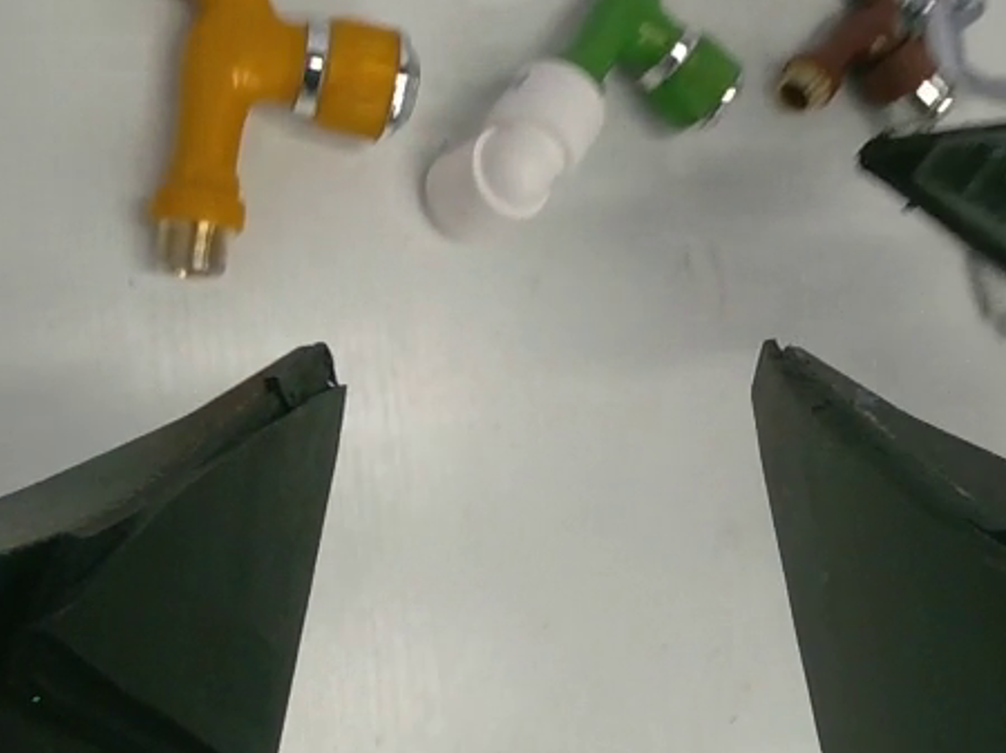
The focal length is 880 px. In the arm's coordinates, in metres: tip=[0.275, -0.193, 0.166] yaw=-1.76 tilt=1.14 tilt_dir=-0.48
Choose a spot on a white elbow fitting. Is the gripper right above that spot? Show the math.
White elbow fitting: at (497, 177)
Spot straight below the gripper: (295, 391)
Gap right in the image ≈ 0.056 m
Gap up in the image ≈ 0.072 m
Image right, in the arm's axes = (cos(yaw), sin(yaw)) = (cos(-1.76), sin(-1.76)) = (-0.188, -0.982)
Image up, in the arm's axes = (-sin(yaw), cos(yaw)) = (0.982, -0.188)
Move = gap right × image right + gap up × image up = 0.056 × (-0.188, -0.982) + 0.072 × (0.982, -0.188) = (0.060, -0.069) m
New position = tip + move = (0.275, -0.193) + (0.060, -0.069) = (0.335, -0.262) m
Distance to move = √(0.060² + (-0.069)²) = 0.091 m
Lined up (within 0.02 m)? 0.091 ≥ 0.02, so no
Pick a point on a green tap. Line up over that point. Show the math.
Green tap: at (685, 72)
Spot straight below the gripper: (295, 391)
Gap right in the image ≈ 0.140 m
Gap up in the image ≈ 0.128 m
Image right, in the arm's axes = (cos(yaw), sin(yaw)) = (cos(-1.76), sin(-1.76)) = (-0.188, -0.982)
Image up, in the arm's axes = (-sin(yaw), cos(yaw)) = (0.982, -0.188)
Move = gap right × image right + gap up × image up = 0.140 × (-0.188, -0.982) + 0.128 × (0.982, -0.188) = (0.099, -0.162) m
New position = tip + move = (0.275, -0.193) + (0.099, -0.162) = (0.374, -0.355) m
Distance to move = √(0.099² + (-0.162)²) = 0.190 m
Lined up before the move (within 0.02 m)? 0.190 ≥ 0.02, so no
